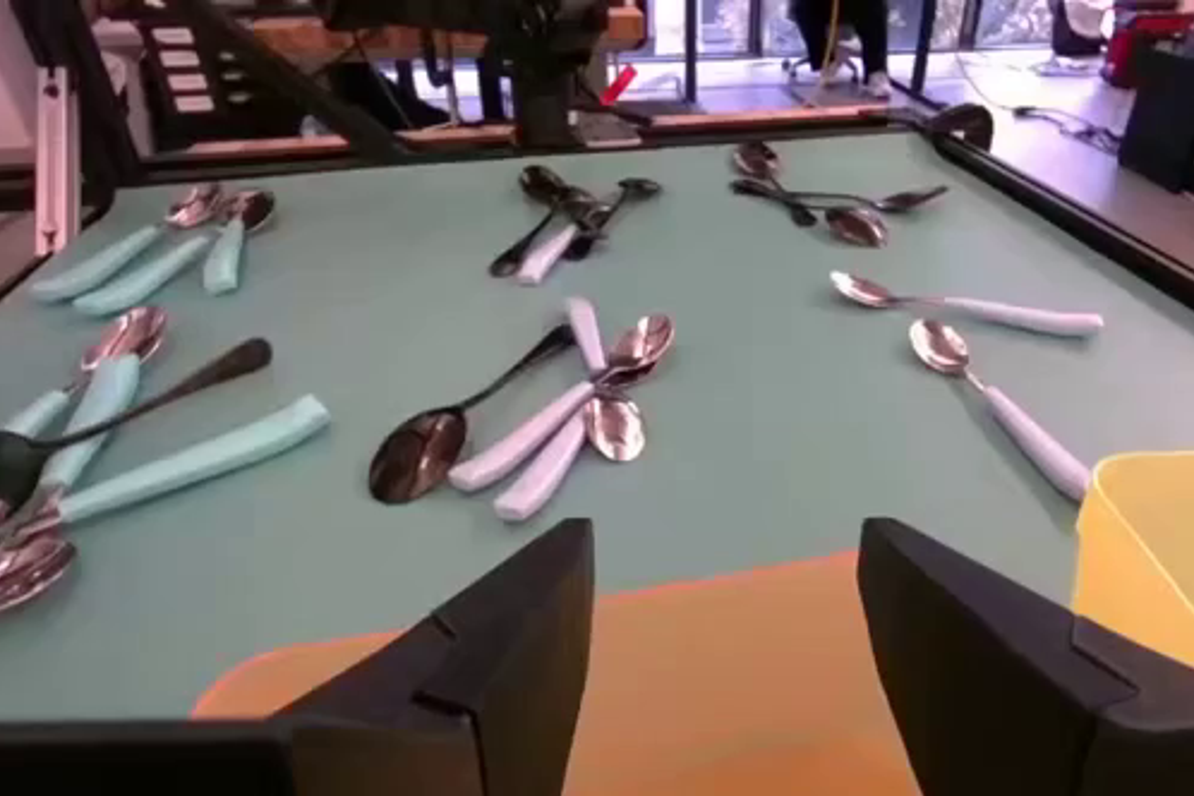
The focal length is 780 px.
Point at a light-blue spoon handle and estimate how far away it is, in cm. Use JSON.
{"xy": [109, 300], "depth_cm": 44.1}
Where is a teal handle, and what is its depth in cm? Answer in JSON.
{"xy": [56, 288], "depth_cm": 44.9}
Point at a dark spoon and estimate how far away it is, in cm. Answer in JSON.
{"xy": [423, 444], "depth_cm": 32.6}
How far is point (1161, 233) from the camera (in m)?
2.75
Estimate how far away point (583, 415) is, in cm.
34.7
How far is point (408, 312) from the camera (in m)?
0.42
